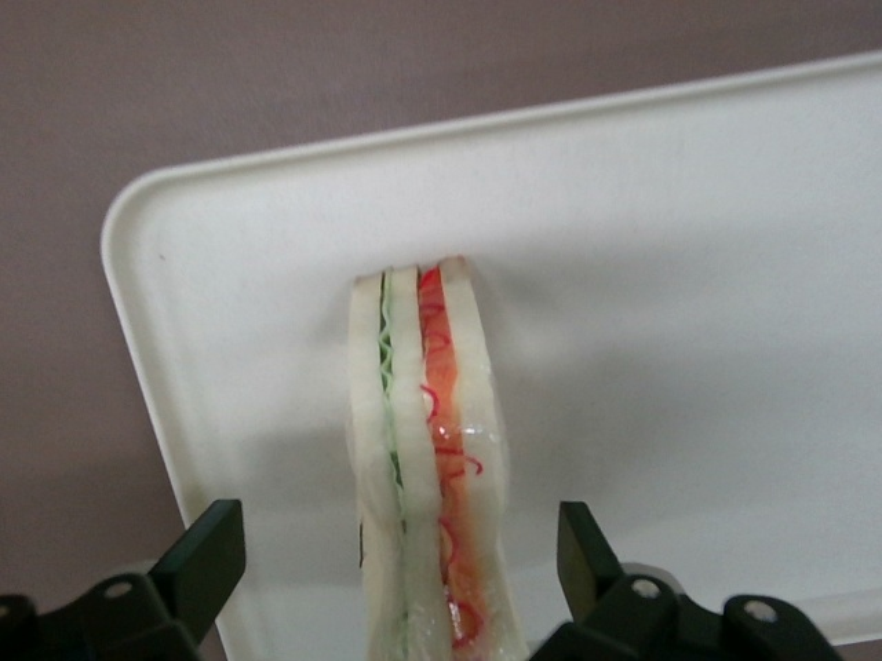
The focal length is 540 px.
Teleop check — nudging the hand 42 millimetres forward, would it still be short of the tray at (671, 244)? yes
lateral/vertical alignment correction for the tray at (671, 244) 106 millimetres to the right and 80 millimetres up
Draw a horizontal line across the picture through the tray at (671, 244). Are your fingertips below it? yes
